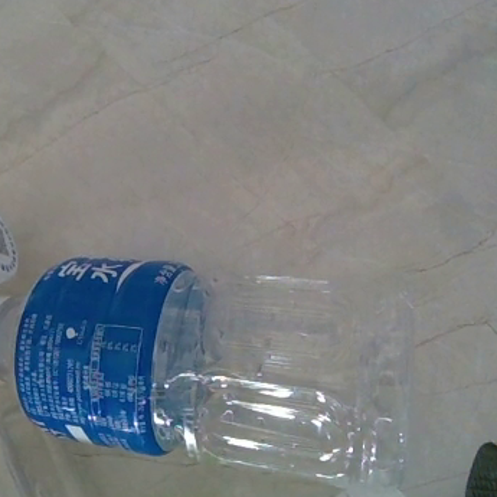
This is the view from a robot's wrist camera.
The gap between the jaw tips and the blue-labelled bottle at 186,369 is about 2.9 in.
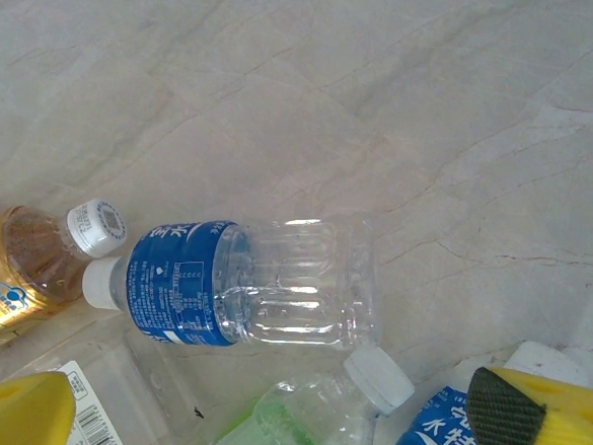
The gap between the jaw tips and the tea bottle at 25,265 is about 6.6 in.
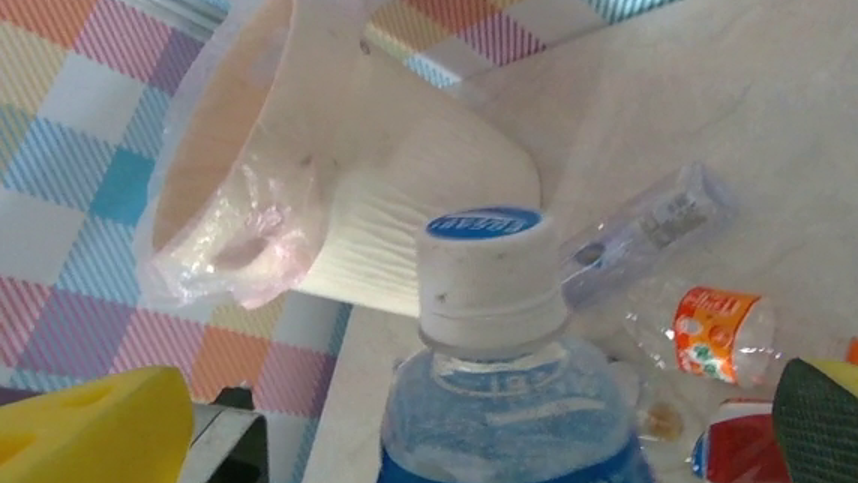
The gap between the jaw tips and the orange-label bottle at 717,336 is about 12.2 in.
